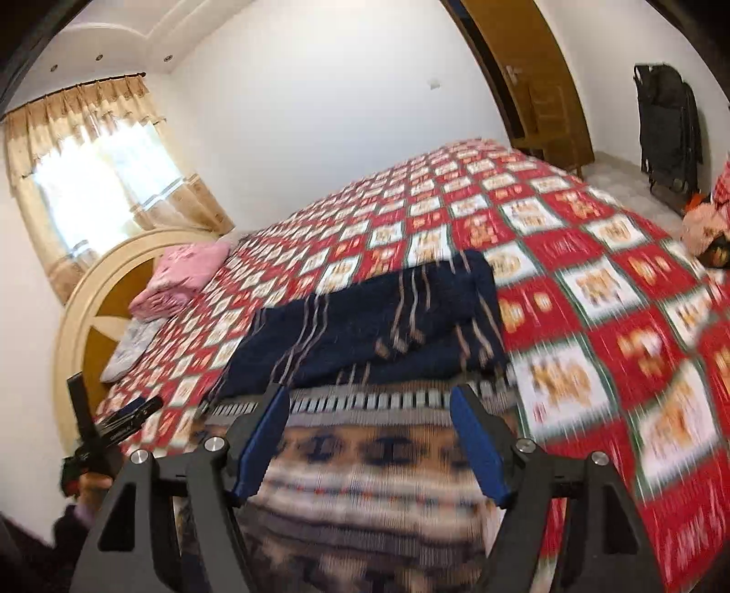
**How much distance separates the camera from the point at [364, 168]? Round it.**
2.02m.

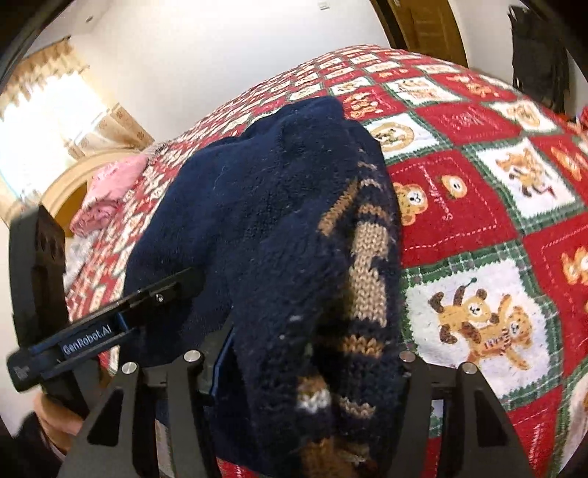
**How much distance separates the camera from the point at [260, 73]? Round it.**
1.53m.

